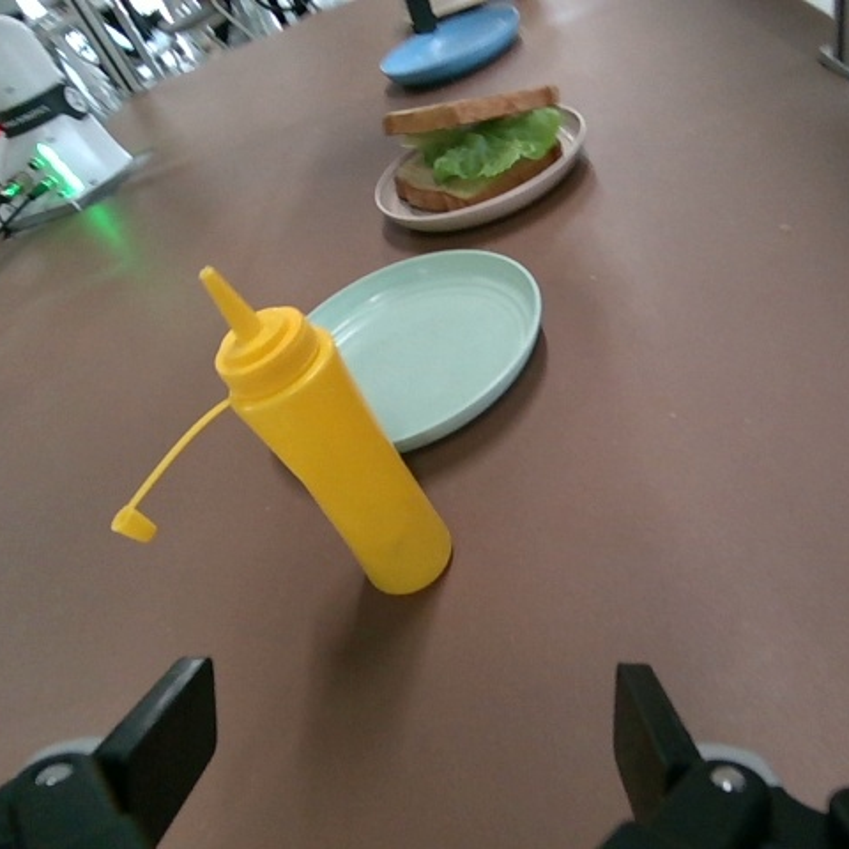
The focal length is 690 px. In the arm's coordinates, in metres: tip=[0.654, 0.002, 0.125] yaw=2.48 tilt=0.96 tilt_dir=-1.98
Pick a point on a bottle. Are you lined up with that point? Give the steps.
Bottle: pixel (294, 393)
Going straight down, the gripper lands at: (551, 819)
Error right in the image: about -0.049 m
Error up in the image: about 0.112 m
Image right, in the arm's axes = (cos(yaw), sin(yaw)) = (cos(2.48), sin(2.48)) = (-0.789, 0.614)
Image up, in the arm's axes = (-sin(yaw), cos(yaw)) = (-0.614, -0.789)
Move = error right * image right + error up * image up = -0.049 * (-0.789, 0.614) + 0.112 * (-0.614, -0.789) = (-0.030, -0.118) m
Goal = tip + move = (0.654, 0.002) + (-0.030, -0.118) = (0.624, -0.116) m
Distance to move = sqrt((-0.030)^2 + (-0.118)^2) = 0.122 m
Lined up (within 0.02 m)? 0.122 >= 0.02, so no
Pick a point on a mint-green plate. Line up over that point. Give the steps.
Mint-green plate: pixel (435, 331)
Going straight down, the gripper lands at: (551, 819)
Error right in the image: about -0.049 m
Error up in the image: about 0.313 m
Image right, in the arm's axes = (cos(yaw), sin(yaw)) = (cos(2.48), sin(2.48)) = (-0.789, 0.614)
Image up, in the arm's axes = (-sin(yaw), cos(yaw)) = (-0.614, -0.789)
Move = error right * image right + error up * image up = -0.049 * (-0.789, 0.614) + 0.313 * (-0.614, -0.789) = (-0.154, -0.277) m
Goal = tip + move = (0.654, 0.002) + (-0.154, -0.277) = (0.500, -0.275) m
Distance to move = sqrt((-0.154)^2 + (-0.277)^2) = 0.317 m
Lined up before moving (within 0.02 m)? 0.317 >= 0.02, so no
